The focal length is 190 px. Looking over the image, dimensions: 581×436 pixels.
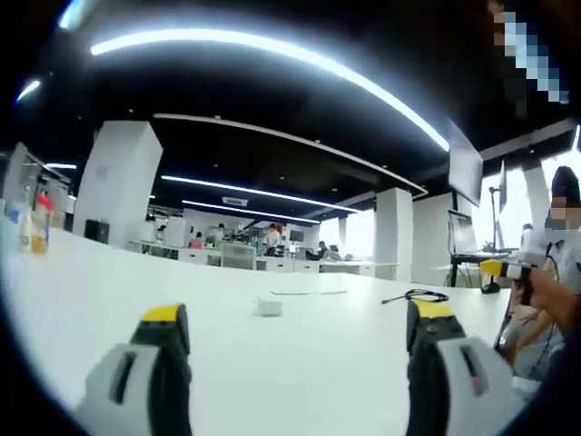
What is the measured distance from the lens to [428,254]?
4432 mm

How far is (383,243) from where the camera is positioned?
468.6 cm

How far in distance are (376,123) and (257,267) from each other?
2.916 m

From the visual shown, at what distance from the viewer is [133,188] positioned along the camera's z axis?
219.8cm

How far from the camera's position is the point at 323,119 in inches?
107.64

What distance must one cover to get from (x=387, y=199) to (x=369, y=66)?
3843mm

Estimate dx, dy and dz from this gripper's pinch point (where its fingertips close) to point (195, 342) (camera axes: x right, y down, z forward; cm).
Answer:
(-13.6, 12.5, 7.4)

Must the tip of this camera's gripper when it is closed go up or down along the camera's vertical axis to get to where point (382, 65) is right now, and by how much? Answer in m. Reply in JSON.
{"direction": "up", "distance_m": 1.845}

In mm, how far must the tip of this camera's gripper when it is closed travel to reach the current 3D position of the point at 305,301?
457

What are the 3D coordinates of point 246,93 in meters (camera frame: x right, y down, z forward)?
(-0.679, -1.741, 2.211)

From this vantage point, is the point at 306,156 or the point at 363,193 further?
the point at 363,193

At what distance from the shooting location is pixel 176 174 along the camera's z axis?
14.840 ft

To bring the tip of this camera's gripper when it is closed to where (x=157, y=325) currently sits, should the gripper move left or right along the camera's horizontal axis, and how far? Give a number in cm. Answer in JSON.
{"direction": "left", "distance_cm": 6.4}

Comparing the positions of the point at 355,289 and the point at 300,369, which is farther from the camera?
the point at 355,289

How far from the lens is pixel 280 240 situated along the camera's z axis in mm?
5804

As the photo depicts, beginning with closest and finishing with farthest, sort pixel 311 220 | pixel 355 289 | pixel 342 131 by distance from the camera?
pixel 355 289 → pixel 342 131 → pixel 311 220

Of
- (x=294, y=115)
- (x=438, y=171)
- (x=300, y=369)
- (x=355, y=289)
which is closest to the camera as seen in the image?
(x=300, y=369)

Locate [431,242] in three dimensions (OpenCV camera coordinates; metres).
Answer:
(3.929, 0.704, 4.452)

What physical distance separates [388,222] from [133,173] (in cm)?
565.6

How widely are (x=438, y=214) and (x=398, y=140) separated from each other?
3.017 meters

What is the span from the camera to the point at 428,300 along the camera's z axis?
471mm

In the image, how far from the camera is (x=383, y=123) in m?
2.616

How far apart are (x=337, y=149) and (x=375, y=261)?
320.3cm

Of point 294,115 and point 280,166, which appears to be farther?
point 280,166

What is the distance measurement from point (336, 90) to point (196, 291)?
2.686m

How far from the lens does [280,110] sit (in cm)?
258.4

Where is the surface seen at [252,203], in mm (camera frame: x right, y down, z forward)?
(-1329, -459, 5941)
